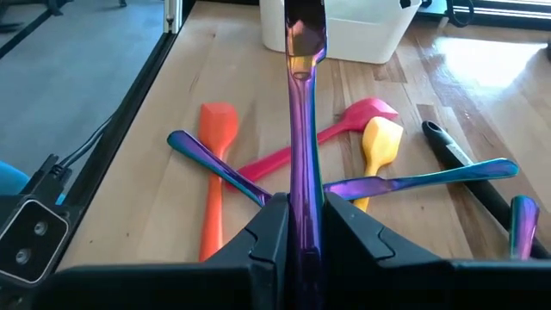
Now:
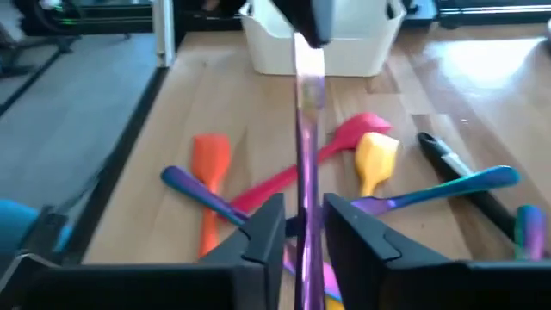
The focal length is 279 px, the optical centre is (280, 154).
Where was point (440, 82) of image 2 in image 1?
[446, 76]
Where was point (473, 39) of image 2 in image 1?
[480, 39]
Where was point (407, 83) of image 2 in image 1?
[414, 74]
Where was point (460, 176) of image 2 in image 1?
[460, 164]
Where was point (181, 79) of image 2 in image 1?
[187, 48]
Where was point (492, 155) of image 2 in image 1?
[492, 149]
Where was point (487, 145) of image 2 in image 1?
[487, 140]
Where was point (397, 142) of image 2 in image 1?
[402, 128]
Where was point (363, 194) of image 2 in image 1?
[368, 173]
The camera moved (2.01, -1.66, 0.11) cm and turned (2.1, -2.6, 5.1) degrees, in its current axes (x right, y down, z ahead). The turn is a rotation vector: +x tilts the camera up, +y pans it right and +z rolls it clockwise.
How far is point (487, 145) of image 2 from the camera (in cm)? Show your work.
In image 1: (487, 140)
Lens distortion: small
With the camera's turn undone = (487, 140) rotated by (-2.1, 2.6, -5.1) degrees = (505, 130)
Disparity in x = 505 - 487 = 18 px
Pixels from centre = 505 - 280 = 225 px
Depth = (focal length * move right - pixels from centre * move ahead) / disparity = (279 * 2.01 - 225 * 0.11) / 18 = (560.79 - 24.75) / 18 = 536.04 / 18 = 29.8 cm
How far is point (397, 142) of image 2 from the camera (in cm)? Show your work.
In image 1: (402, 128)
Lens distortion: small
With the camera's turn undone = (402, 128) rotated by (-2.1, 2.6, -5.1) degrees = (415, 126)
Disparity in x = 415 - 397 = 18 px
Pixels from centre = 415 - 280 = 135 px
Depth = (focal length * move right - pixels from centre * move ahead) / disparity = (279 * 2.01 - 135 * 0.11) / 18 = (560.79 - 14.85) / 18 = 545.94 / 18 = 30.3 cm
